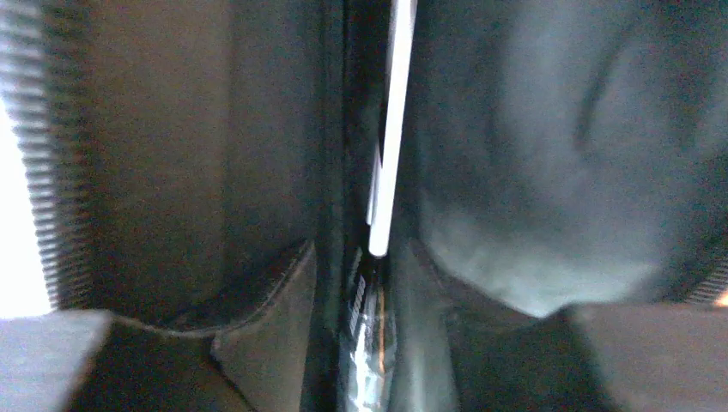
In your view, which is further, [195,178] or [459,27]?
[459,27]

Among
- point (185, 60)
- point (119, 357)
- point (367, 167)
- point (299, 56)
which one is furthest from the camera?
point (367, 167)

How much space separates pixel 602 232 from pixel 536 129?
0.144ft

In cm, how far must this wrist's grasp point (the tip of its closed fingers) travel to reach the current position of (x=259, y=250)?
3.8

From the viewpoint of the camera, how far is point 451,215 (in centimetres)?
15.2

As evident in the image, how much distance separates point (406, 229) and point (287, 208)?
0.052 metres

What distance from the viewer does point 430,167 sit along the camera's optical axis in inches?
5.79

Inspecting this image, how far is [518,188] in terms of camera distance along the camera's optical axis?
0.439 feet

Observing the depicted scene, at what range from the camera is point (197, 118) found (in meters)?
0.091

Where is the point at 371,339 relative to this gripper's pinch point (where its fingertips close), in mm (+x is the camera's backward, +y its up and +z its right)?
(-2, -38, 10)

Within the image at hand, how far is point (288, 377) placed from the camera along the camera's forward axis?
0.088 meters

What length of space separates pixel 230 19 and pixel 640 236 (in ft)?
0.476

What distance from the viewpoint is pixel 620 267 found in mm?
132

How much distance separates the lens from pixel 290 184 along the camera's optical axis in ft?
0.420

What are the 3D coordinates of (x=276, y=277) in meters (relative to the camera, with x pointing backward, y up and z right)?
(-0.102, -0.020, -0.023)

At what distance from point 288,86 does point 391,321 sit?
0.320 feet

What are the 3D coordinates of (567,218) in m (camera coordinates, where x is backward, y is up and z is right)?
(-0.131, -0.005, 0.074)

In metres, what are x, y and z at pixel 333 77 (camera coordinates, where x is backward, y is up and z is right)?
(-0.129, 0.044, -0.009)

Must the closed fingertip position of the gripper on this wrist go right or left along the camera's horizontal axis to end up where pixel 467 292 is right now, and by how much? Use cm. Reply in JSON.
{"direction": "right", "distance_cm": 3.2}

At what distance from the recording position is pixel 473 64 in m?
0.122

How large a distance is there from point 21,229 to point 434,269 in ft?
0.311

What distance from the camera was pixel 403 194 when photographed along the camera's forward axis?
0.493ft

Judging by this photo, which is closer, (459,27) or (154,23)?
(154,23)

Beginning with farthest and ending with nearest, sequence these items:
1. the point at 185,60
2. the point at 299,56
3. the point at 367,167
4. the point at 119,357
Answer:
the point at 367,167
the point at 299,56
the point at 185,60
the point at 119,357

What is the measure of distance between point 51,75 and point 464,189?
0.126 metres

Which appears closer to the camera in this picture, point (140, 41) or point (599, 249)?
point (140, 41)

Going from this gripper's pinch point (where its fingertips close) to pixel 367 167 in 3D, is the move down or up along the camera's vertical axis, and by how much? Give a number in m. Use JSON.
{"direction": "up", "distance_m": 0.032}
